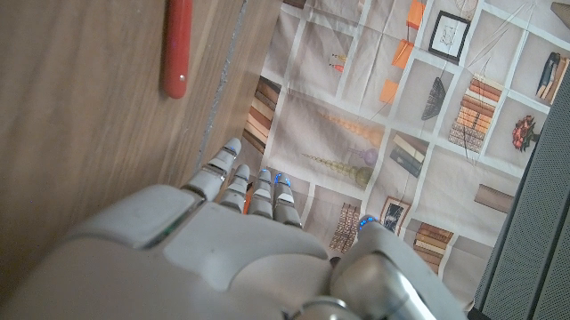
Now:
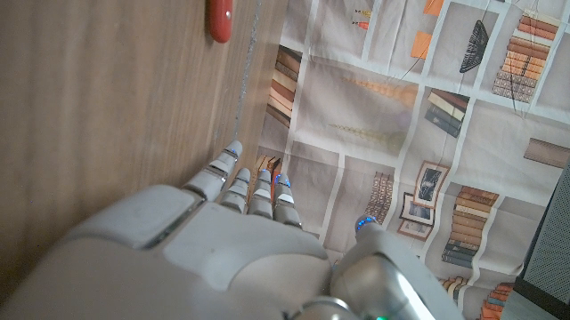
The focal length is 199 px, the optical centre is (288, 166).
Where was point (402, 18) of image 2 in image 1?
[373, 66]
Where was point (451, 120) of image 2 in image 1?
[412, 161]
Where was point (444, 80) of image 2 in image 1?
[408, 125]
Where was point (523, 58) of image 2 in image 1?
[473, 113]
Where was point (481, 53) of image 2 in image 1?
[439, 105]
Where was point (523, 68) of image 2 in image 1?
[473, 122]
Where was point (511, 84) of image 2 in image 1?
[464, 134]
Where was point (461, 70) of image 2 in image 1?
[423, 118]
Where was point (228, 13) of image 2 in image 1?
[182, 76]
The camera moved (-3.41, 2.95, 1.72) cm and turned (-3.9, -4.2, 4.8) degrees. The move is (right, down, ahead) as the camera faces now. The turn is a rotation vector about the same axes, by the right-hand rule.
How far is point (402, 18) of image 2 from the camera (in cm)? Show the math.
Match in image 1: (373, 66)
Lens distortion: small, but non-square pixels can throw off triangulation
Estimated depth ≈ 48.8 cm
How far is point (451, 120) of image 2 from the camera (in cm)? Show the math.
Match in image 1: (412, 161)
Lens distortion: small
Without the rotation = (412, 161) rotated by (3.9, 4.2, -4.8) degrees = (433, 135)
Parallax in x = 433 - 451 = -18 px
Pixels from centre = 433 - 288 = 145 px
Depth = (focal length × move right - pixels from centre × move ahead) / parallax = (199 × (-3.41) - 145 × 1.72) / (-18) = (-678.59 - 249.4) / (-18) = -927.99 / (-18) = 51.6 cm
